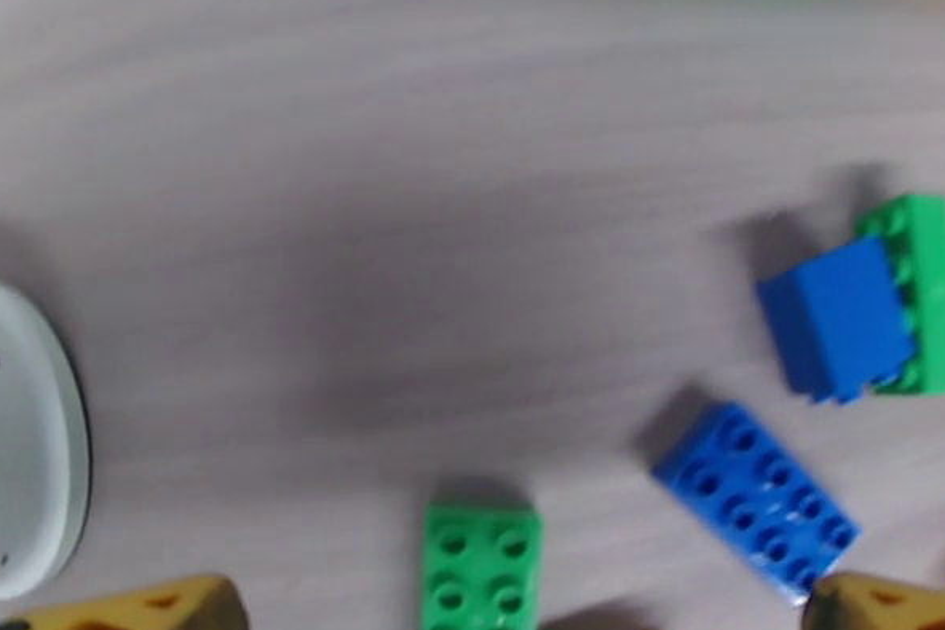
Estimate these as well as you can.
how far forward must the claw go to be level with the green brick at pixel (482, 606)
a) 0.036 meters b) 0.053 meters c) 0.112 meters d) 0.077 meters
b
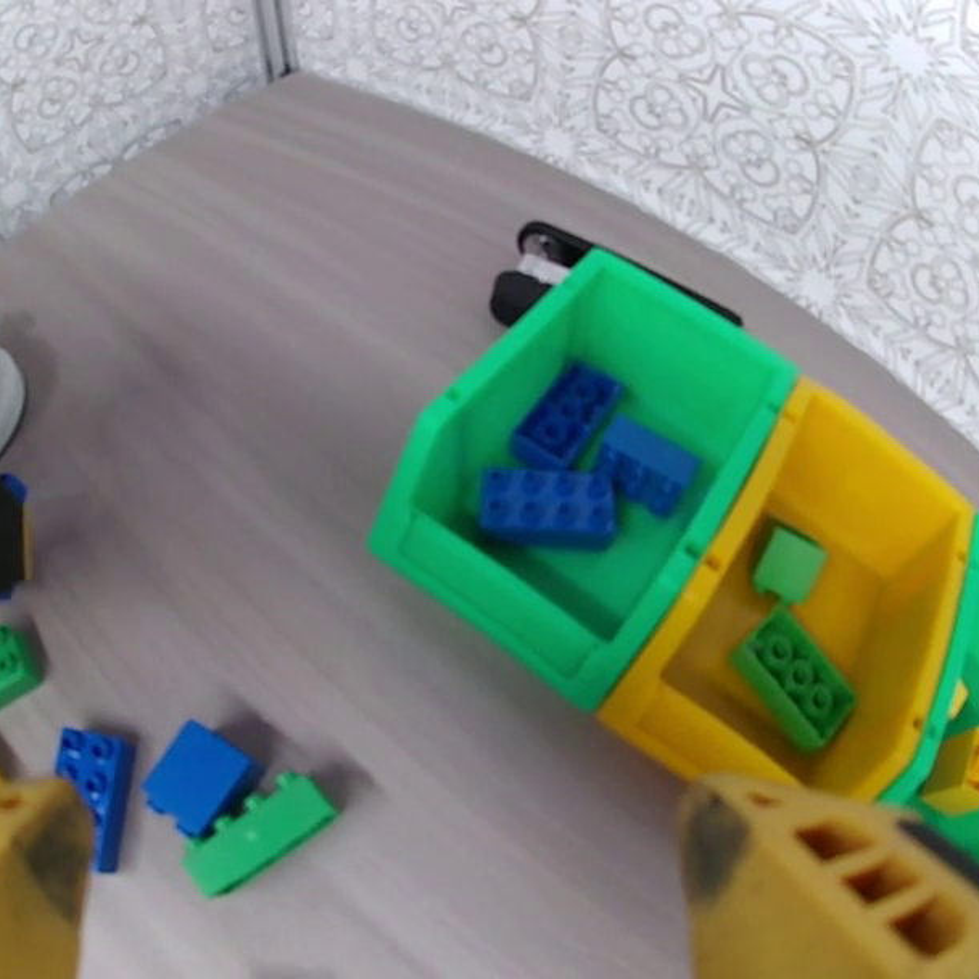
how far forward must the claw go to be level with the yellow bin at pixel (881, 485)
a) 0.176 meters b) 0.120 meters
a
